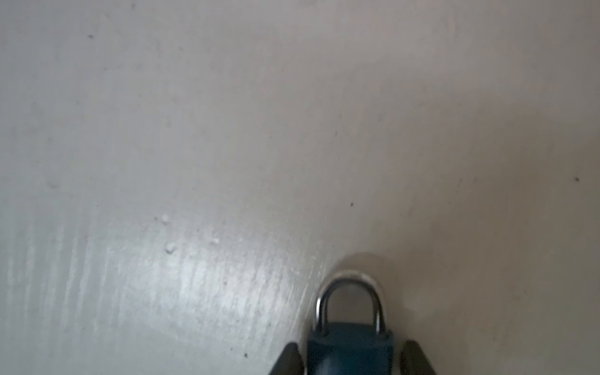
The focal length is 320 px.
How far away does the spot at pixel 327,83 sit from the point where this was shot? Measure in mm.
86 mm
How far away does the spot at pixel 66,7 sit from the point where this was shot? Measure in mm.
98 mm
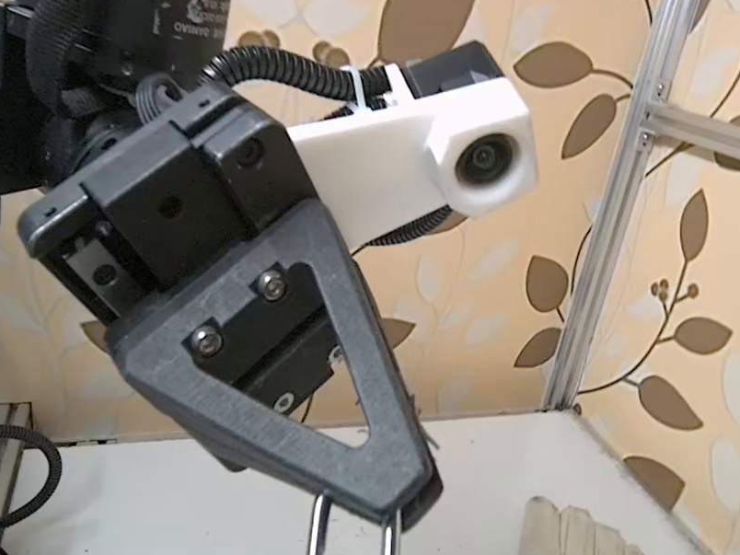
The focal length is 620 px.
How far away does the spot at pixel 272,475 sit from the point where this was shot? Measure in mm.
154 mm
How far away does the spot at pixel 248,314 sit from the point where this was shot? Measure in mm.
162 mm
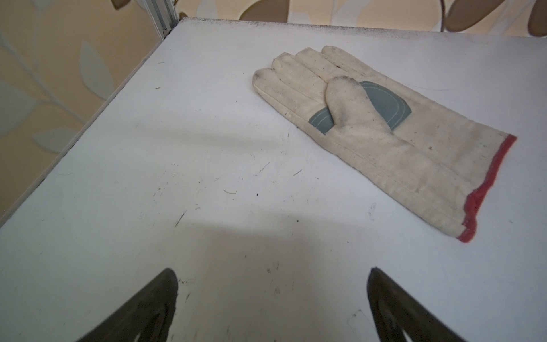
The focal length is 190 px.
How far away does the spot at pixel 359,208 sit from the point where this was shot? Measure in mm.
159 mm
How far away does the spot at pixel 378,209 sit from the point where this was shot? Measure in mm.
159 mm
